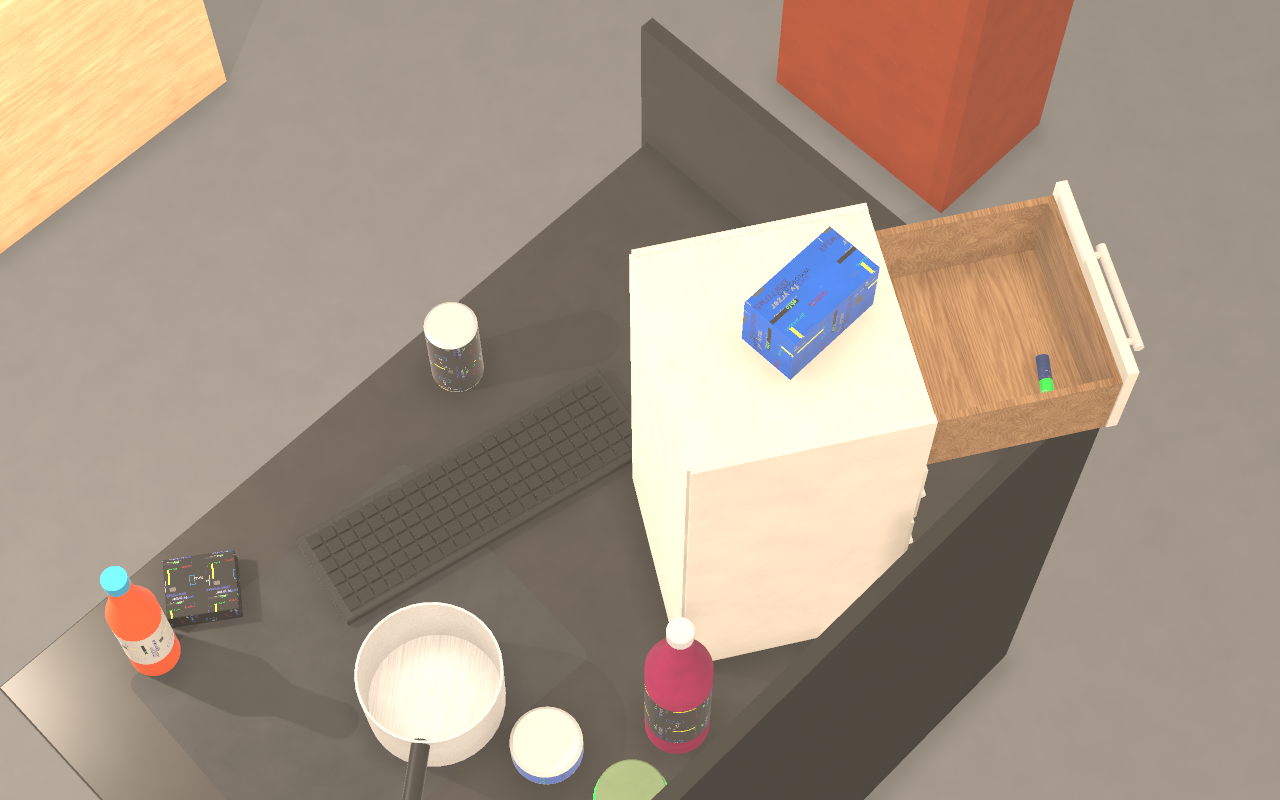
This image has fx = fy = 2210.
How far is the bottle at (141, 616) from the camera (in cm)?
250.8
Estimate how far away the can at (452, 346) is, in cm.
272.0
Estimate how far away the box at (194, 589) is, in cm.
262.3
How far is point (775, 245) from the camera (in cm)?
225.6
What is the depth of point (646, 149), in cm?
295.4
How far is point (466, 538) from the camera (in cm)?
268.0
